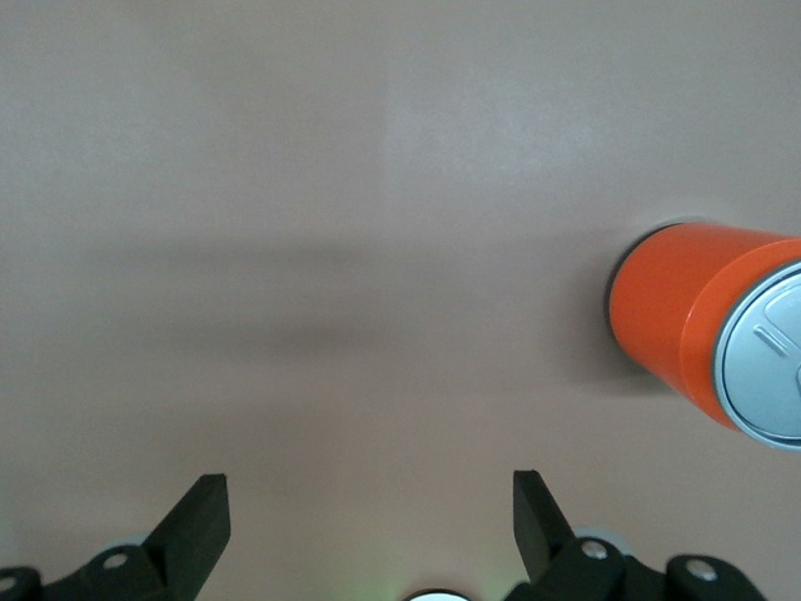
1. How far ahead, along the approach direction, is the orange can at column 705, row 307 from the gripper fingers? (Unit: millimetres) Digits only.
239
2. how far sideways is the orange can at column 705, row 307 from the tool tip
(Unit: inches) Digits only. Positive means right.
+10.4
